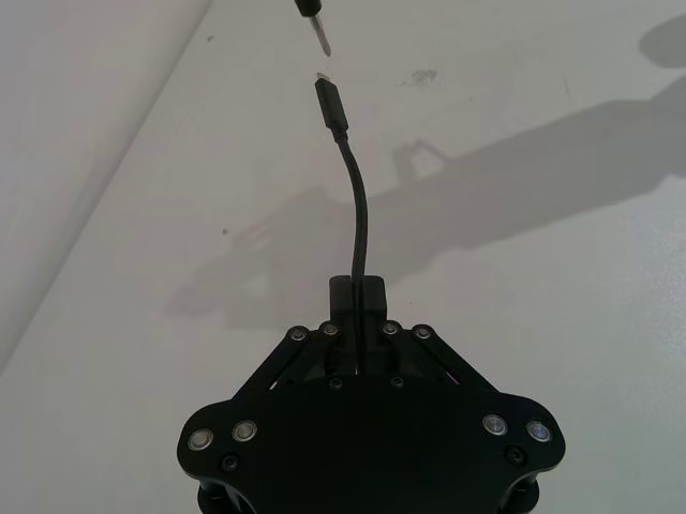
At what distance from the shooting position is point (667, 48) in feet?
0.928

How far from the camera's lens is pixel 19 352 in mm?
372

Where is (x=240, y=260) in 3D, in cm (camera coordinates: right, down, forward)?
(-8.4, 0.2, 34.9)

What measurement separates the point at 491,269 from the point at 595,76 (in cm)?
16.4

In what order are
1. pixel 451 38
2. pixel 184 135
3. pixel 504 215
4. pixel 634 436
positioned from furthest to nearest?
pixel 184 135 > pixel 451 38 > pixel 504 215 > pixel 634 436

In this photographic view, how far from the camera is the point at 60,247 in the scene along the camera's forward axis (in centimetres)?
42.5

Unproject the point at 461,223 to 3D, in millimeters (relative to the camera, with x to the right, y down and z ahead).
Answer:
(78, -23, 275)

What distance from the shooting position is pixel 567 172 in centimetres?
26.4

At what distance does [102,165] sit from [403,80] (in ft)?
1.138

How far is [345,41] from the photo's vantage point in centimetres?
42.2

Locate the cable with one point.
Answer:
(359,214)

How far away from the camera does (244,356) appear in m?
0.296

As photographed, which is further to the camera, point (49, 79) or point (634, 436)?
point (49, 79)

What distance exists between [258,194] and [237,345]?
14.7 centimetres

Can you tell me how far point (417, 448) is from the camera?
0.324 ft

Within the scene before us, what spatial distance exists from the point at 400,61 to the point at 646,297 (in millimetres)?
274

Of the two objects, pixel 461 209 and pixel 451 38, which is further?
pixel 451 38

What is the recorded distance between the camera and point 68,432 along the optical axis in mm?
314
